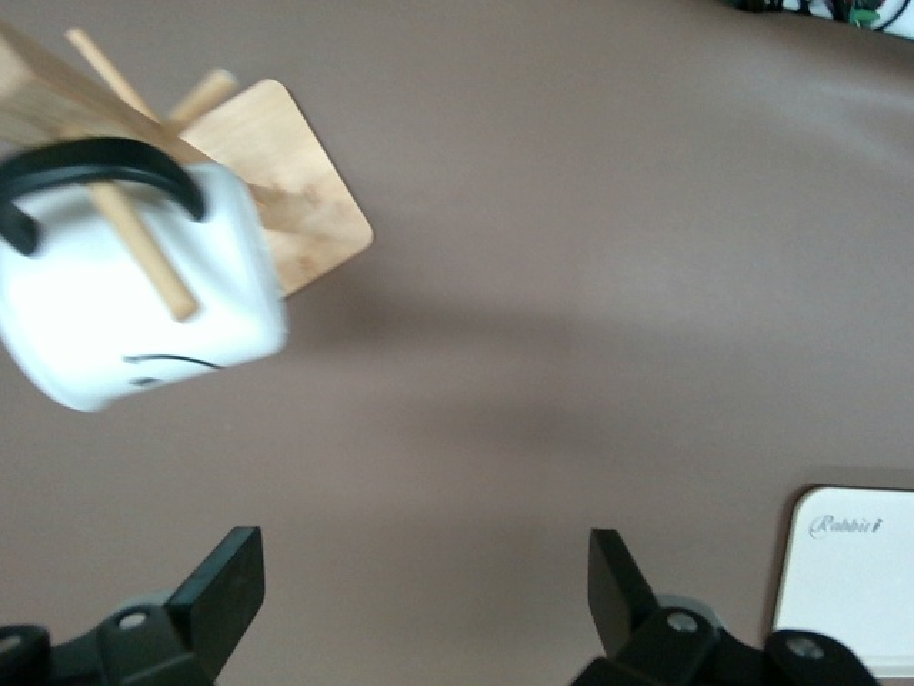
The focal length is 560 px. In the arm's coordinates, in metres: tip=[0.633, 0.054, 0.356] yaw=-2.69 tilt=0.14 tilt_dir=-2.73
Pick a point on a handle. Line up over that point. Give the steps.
Handle: pixel (87, 160)
Where the gripper would land: (398, 380)
Offset right in the image ≈ -0.100 m
Offset up in the image ≈ 0.122 m
Image right, in the arm's axes = (cos(yaw), sin(yaw)) = (cos(-2.69), sin(-2.69)) = (-0.900, -0.436)
Image up, in the arm's axes = (-sin(yaw), cos(yaw)) = (0.436, -0.900)
Move = offset right · image right + offset up · image up = -0.100 · (-0.900, -0.436) + 0.122 · (0.436, -0.900) = (0.143, -0.066) m
Target = tip + move = (0.633, 0.054) + (0.143, -0.066) = (0.776, -0.012) m
Length of the move = √(0.143² + (-0.066)²) = 0.157 m
Already lined up (within 0.02 m)? 0.157 ≥ 0.02, so no
